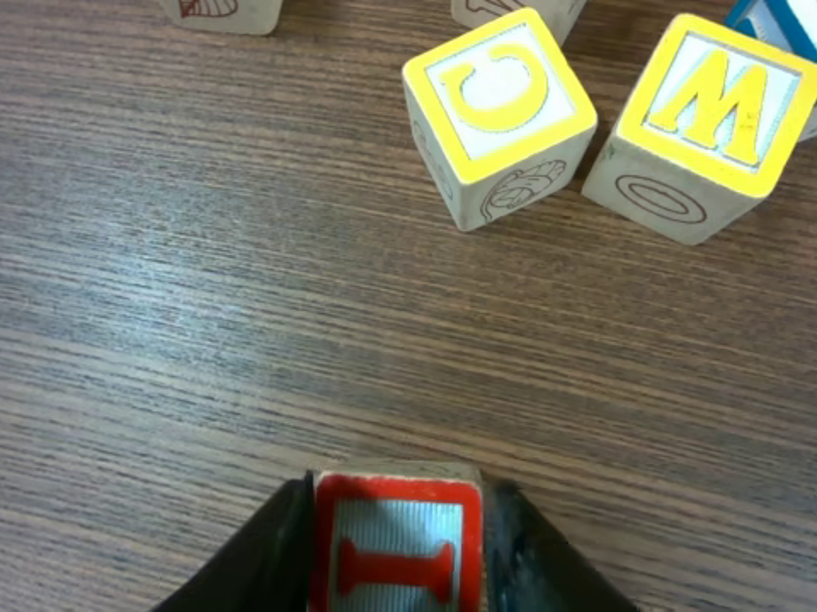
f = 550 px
Hey, the gripper's getting a bit close to the red drawing at (661, 198) — which way should it scoot sideways to back off?
Answer:
left
Seen in this image, does the cube at (702, 141) lie right or left of the gripper?
Answer:
right
